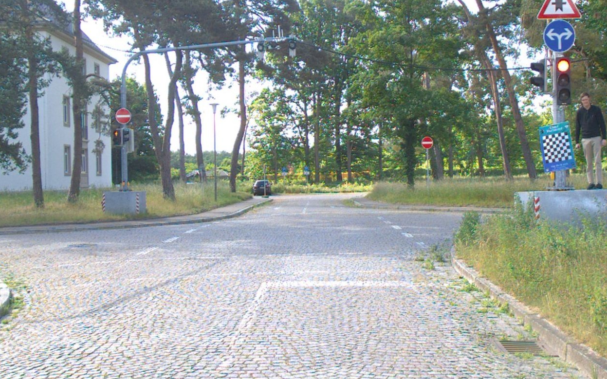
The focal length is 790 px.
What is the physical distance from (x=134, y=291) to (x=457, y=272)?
16.8ft

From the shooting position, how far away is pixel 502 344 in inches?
302

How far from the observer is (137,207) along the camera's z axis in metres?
31.5

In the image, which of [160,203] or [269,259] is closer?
[269,259]

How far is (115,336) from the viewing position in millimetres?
7998

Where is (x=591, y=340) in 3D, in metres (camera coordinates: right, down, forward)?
(2.60, 1.30, 7.03)

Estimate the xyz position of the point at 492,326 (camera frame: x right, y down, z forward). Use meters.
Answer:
(2.02, 1.40, 8.36)

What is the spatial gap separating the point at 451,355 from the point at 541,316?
1.97 m

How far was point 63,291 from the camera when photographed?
12.6 m

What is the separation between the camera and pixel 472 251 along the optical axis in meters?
13.0

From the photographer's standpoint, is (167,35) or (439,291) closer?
(439,291)

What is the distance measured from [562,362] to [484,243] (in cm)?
639

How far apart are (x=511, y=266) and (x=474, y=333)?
2723mm

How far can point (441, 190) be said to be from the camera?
130 feet

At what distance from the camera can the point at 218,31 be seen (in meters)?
37.0

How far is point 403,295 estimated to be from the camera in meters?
10.3

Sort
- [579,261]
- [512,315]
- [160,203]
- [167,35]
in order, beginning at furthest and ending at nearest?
[160,203] → [167,35] → [579,261] → [512,315]

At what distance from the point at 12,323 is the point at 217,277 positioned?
3.51 meters

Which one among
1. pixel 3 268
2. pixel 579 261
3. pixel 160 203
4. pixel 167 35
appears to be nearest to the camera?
pixel 579 261

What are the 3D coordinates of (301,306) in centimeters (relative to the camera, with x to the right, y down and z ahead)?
(-3, 132, 940)

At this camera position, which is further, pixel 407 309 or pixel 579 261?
pixel 579 261

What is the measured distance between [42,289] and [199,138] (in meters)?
55.2

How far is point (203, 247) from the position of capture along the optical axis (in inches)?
720
